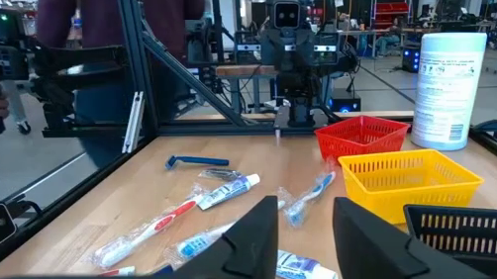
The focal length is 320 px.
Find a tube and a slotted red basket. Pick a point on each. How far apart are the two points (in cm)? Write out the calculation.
Tube: at (242, 184), depth ≈ 49.2 cm
Slotted red basket: at (362, 135), depth ≈ 67.1 cm
Gap in the image plane ≈ 24.8 cm
Depth gap = 67.1 − 49.2 = 17.9 cm
Straight-line distance = √(gap in the image plane² + depth gap²) = √(24.8² + 17.9²) = 30.6 cm
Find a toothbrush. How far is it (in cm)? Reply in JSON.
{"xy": [296, 211], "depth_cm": 43.9}
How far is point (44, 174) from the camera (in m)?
2.406
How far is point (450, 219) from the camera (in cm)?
34.0
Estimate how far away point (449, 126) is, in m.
0.606
